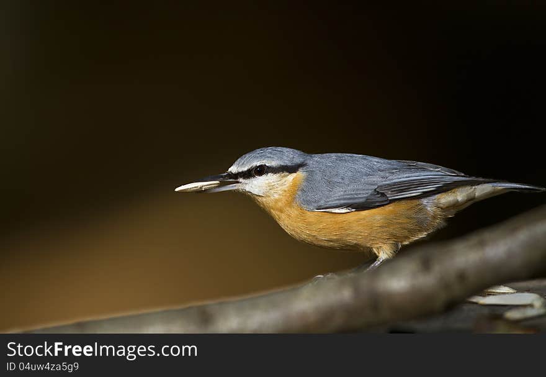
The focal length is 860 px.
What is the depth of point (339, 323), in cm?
23.5
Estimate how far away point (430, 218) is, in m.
0.341
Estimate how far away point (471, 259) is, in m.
0.230
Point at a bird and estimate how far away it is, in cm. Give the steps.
Position in the image: (353, 196)
Opposite edges: (175, 189), (540, 191)
Size in pixels = √((540 - 175)² + (191 - 189)²) = 365 px
True size ≈ 14.4 cm
Distance from the camera = focal length · true size / size in pixels = 860 · 14.4 / 365 = 33.9 cm
